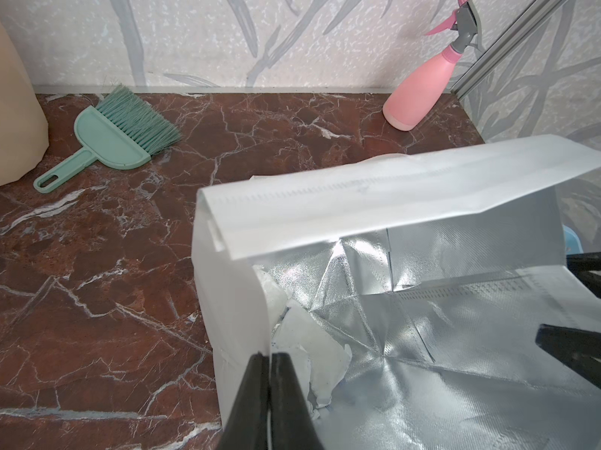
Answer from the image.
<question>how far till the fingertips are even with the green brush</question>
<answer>Approx. 338 millimeters.</answer>
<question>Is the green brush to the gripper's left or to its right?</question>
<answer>Left.</answer>
